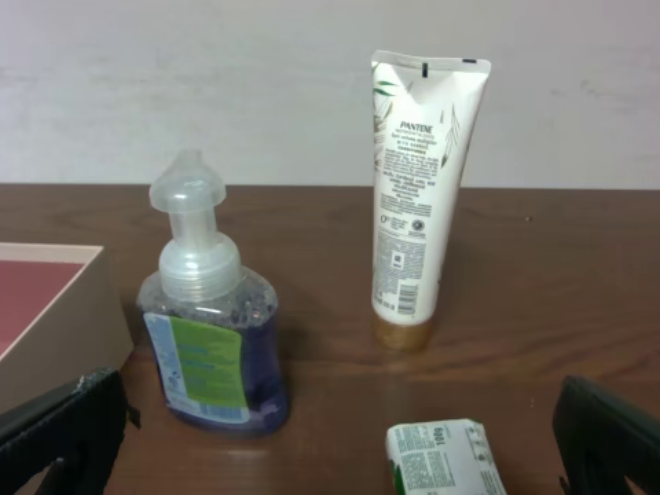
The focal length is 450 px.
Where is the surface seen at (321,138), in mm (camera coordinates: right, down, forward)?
(-12, -143, 584)

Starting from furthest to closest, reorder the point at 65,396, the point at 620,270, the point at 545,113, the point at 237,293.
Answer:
the point at 545,113 > the point at 620,270 > the point at 237,293 > the point at 65,396

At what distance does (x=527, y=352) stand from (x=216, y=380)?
236 millimetres

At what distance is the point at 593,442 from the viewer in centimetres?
8.1

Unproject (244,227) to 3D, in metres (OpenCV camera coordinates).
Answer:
(-0.099, -0.023, 0.518)

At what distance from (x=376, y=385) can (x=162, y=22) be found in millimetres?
469

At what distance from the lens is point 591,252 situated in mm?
473

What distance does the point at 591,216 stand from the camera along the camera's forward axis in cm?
54.7

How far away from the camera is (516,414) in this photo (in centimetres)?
29.5

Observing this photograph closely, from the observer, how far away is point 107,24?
517 millimetres

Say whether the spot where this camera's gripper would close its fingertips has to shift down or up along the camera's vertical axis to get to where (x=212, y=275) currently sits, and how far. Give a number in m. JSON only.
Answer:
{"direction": "up", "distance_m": 0.020}

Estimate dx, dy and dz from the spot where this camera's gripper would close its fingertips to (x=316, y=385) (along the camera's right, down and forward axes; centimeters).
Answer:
(-1.0, 6.4, 22.2)

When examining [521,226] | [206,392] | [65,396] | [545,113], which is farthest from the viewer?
[545,113]

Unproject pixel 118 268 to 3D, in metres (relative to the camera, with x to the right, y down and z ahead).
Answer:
(-0.209, 0.021, 0.443)

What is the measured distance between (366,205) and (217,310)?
36.4 cm

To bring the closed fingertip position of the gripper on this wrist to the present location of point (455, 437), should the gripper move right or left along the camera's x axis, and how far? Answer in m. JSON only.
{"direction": "right", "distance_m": 0.069}

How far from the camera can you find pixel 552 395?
30.8 cm

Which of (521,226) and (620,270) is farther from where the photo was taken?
(521,226)

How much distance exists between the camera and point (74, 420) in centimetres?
7.9

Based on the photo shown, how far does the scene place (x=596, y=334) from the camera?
1.185 feet

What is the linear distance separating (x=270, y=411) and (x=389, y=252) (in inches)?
5.12

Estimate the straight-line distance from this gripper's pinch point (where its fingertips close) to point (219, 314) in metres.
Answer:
0.145

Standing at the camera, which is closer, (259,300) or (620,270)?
(259,300)

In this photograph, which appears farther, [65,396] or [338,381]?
[338,381]

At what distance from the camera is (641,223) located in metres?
0.530

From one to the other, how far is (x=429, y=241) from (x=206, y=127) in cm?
39.3

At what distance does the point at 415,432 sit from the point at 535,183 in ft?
1.562
